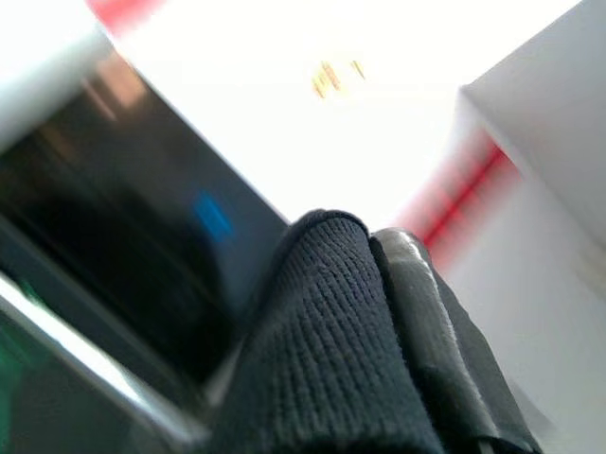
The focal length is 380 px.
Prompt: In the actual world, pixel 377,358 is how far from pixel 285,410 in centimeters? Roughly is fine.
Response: 2 cm.

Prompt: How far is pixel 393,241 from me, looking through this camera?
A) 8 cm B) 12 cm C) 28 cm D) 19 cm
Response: A

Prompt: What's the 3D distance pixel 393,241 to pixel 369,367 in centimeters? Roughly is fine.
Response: 3 cm.

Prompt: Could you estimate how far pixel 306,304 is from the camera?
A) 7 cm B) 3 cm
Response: A

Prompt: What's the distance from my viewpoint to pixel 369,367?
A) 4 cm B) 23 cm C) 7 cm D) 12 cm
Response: C

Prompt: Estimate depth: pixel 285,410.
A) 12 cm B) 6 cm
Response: B

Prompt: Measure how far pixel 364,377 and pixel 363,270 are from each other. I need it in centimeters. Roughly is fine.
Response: 2 cm.

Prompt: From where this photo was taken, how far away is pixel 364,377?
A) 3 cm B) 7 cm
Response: B

